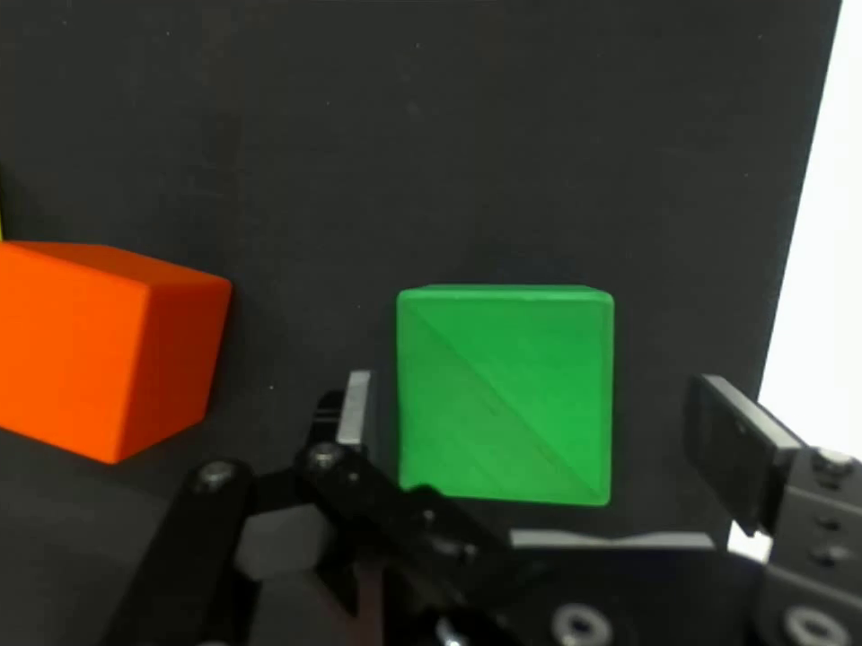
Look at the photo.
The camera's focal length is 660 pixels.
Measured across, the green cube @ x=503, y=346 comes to 2.0 in.
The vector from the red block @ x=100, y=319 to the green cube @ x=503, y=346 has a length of 4.2 in.
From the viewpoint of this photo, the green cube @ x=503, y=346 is 6.1 in away.
